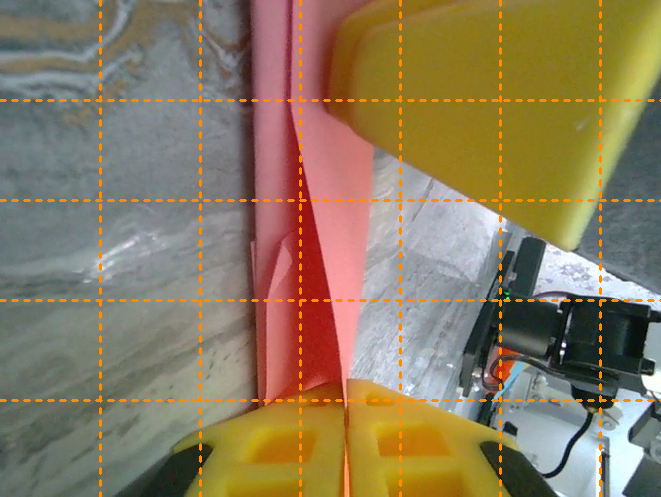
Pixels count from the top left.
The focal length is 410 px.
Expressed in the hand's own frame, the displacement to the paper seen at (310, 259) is 0.6 centimeters to the left, 3.7 centimeters up and 0.1 centimeters back.
